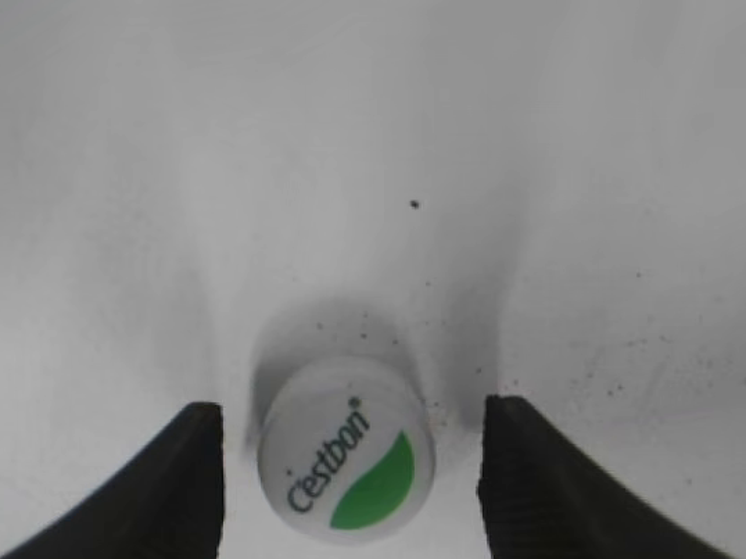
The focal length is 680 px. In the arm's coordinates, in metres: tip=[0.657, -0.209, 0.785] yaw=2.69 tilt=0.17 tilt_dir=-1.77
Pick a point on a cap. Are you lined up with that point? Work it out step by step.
Cap: at (348, 468)
Going straight down, the gripper lands at: (355, 450)
Gap right in the image ≈ -0.001 m
Gap up in the image ≈ 0.000 m
Image right, in the arm's axes = (cos(yaw), sin(yaw)) = (cos(2.69), sin(2.69)) = (-0.900, 0.436)
Image up, in the arm's axes = (-sin(yaw), cos(yaw)) = (-0.436, -0.900)
Move = gap right · image right + gap up · image up = -0.001 · (-0.900, 0.436) + 0.000 · (-0.436, -0.900) = (0.001, 0.000) m
Target = tip + move = (0.657, -0.209) + (0.001, 0.000) = (0.658, -0.209) m
Distance to move = √(0.001² + 0.000²) = 0.001 m
Lined up (within 0.02 m)? 0.001 < 0.02, so yes
